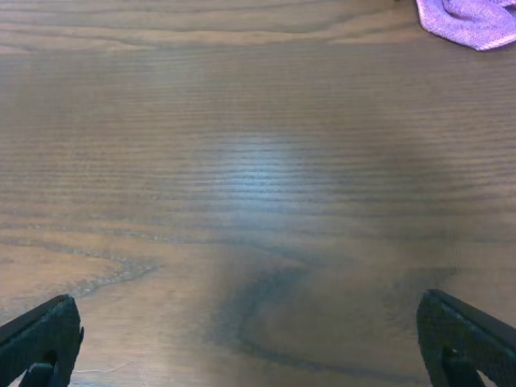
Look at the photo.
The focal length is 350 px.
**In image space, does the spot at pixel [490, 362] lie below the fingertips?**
yes

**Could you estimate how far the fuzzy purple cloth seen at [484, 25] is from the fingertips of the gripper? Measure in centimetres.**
29.1 cm

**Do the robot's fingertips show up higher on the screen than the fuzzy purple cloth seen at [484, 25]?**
no

